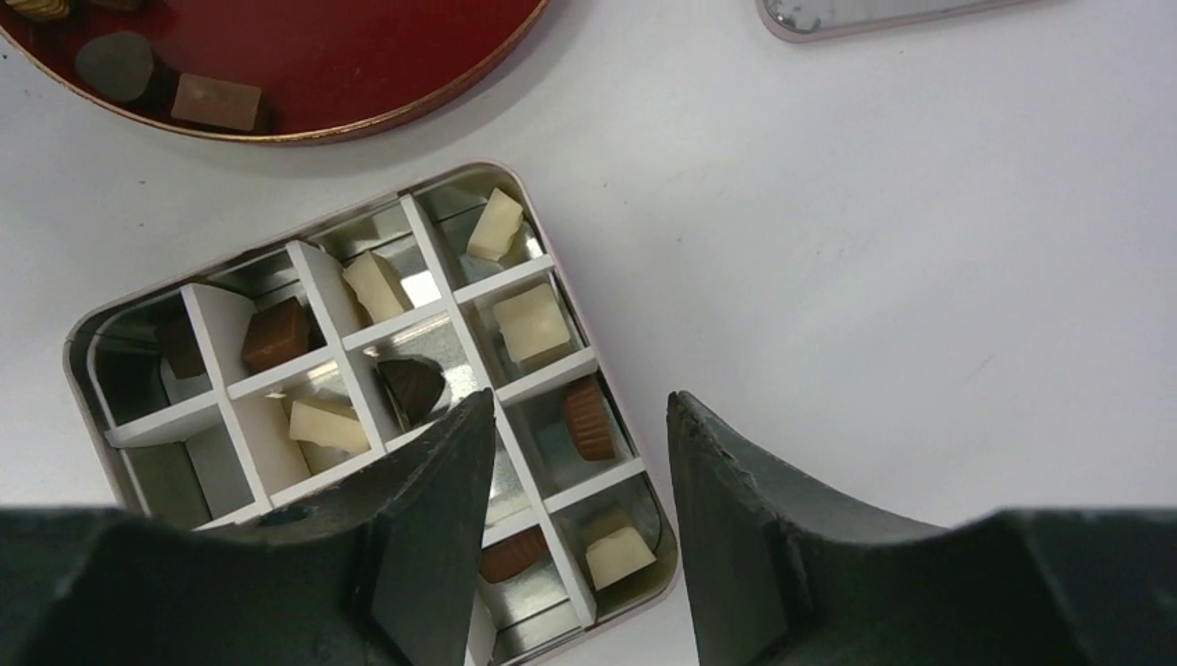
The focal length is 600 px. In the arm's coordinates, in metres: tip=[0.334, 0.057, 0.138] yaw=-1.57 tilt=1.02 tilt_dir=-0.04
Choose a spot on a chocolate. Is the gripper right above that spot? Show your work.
Chocolate: pixel (279, 329)
Spot straight below the gripper: (563, 407)
Offset right in the image ≈ -0.115 m
Offset up in the image ≈ 0.031 m
Image right, in the arm's axes = (cos(yaw), sin(yaw)) = (cos(-1.57), sin(-1.57)) = (0.001, -1.000)
Image up, in the arm's axes = (-sin(yaw), cos(yaw)) = (1.000, 0.001)
Move = offset right · image right + offset up · image up = -0.115 · (0.001, -1.000) + 0.031 · (1.000, 0.001) = (0.031, 0.115) m
New position = tip + move = (0.334, 0.057) + (0.031, 0.115) = (0.365, 0.172) m
Distance to move = √(0.031² + 0.115²) = 0.119 m
Lined up (within 0.02 m)? 0.119 ≥ 0.02, so no
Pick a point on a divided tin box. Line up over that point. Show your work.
Divided tin box: pixel (201, 457)
Spot straight below the gripper: (563, 407)
Offset right in the image ≈ -0.158 m
Offset up in the image ≈ -0.022 m
Image right, in the arm's axes = (cos(yaw), sin(yaw)) = (cos(-1.57), sin(-1.57)) = (0.001, -1.000)
Image up, in the arm's axes = (-sin(yaw), cos(yaw)) = (1.000, 0.001)
Move = offset right · image right + offset up · image up = -0.158 · (0.001, -1.000) + (-0.022) · (1.000, 0.001) = (-0.022, 0.158) m
New position = tip + move = (0.334, 0.057) + (-0.022, 0.158) = (0.312, 0.215) m
Distance to move = √((-0.022)² + 0.158²) = 0.160 m
Lined up to begin with (within 0.02 m)? 0.160 ≥ 0.02, so no
